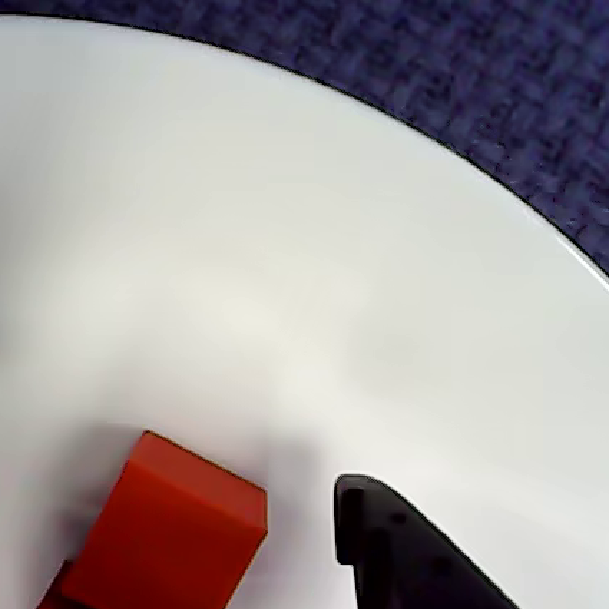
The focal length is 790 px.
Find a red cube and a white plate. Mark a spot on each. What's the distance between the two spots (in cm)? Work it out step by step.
Red cube: pixel (178, 533), depth ~ 11.2 cm
White plate: pixel (19, 242), depth ~ 11.6 cm
Difference in the image plane ~ 4.9 cm
Depth difference = 11.6 - 11.2 = 0.4 cm
Straight-line distance = sqrt(difference in the image plane**2 + depth difference**2) = sqrt(4.9**2 + 0.4**2) = 4.9 cm
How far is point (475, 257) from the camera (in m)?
0.107
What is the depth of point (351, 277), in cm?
11.4
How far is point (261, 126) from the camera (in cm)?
10.6
